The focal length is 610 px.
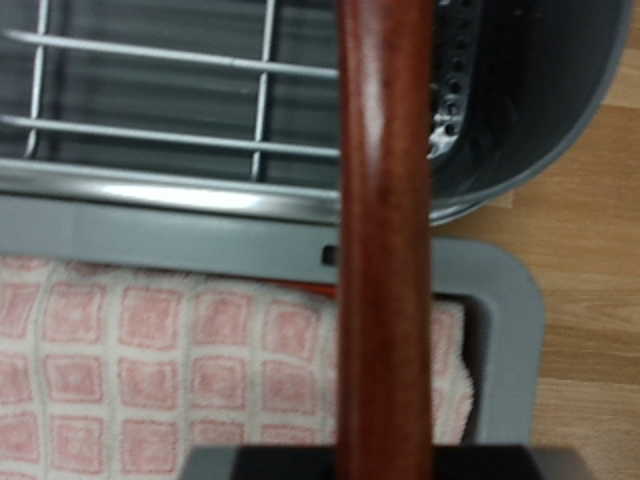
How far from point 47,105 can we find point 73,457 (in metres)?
0.137

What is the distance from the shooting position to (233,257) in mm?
171

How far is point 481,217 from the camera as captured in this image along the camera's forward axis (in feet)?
0.966

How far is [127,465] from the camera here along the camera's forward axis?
198 mm

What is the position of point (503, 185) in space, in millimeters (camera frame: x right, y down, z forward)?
(39, -12, 139)

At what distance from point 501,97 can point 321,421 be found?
12.4 cm

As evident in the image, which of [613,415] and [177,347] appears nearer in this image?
[177,347]

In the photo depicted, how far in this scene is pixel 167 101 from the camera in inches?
9.82

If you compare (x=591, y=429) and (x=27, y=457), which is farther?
(x=591, y=429)

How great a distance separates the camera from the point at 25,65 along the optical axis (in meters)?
0.246

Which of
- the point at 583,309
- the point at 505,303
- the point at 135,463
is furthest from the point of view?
the point at 583,309

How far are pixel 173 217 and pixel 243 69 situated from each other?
0.291 feet

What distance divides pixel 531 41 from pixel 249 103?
0.373ft

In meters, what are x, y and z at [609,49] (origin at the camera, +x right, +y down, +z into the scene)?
(0.062, -0.042, 0.138)

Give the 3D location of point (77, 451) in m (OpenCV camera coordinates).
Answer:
(-0.080, 0.067, 0.195)

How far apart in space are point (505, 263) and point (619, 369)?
0.170 meters

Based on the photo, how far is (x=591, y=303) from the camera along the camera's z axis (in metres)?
0.302

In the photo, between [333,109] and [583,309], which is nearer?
[333,109]

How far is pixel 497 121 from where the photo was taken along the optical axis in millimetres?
207

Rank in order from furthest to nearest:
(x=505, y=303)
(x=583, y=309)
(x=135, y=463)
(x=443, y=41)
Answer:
(x=583, y=309) > (x=443, y=41) > (x=135, y=463) > (x=505, y=303)

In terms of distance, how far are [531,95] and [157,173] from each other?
0.147 meters

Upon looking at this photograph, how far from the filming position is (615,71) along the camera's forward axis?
0.446 ft

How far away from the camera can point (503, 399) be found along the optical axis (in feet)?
0.587
